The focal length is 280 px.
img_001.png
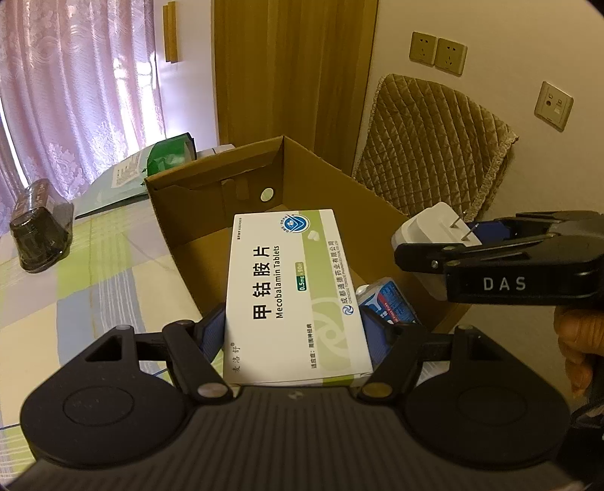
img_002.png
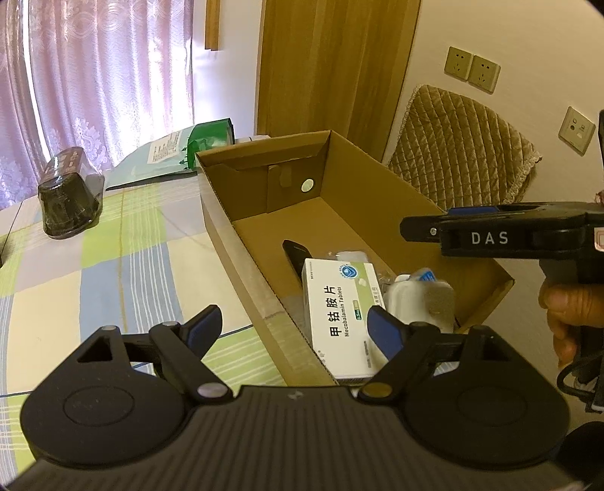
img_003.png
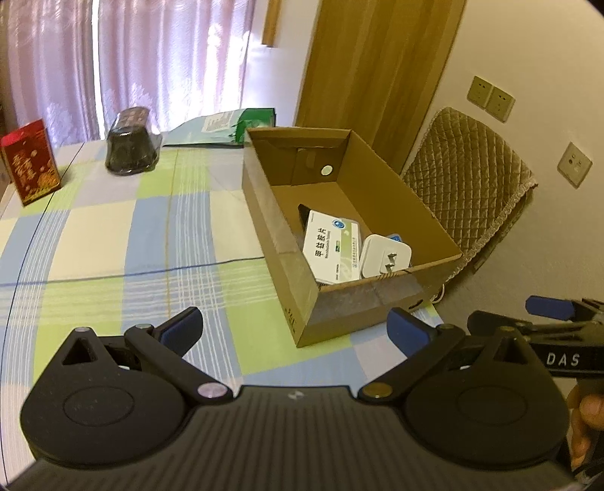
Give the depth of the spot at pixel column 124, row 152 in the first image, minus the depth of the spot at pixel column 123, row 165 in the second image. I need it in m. 0.688m
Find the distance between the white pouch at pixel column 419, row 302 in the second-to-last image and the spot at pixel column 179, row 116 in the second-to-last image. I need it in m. 1.401m
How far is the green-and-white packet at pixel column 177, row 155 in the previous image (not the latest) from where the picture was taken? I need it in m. 0.481m
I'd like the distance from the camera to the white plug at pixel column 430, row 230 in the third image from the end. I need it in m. 0.174m
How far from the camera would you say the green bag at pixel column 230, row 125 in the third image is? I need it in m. 0.611m
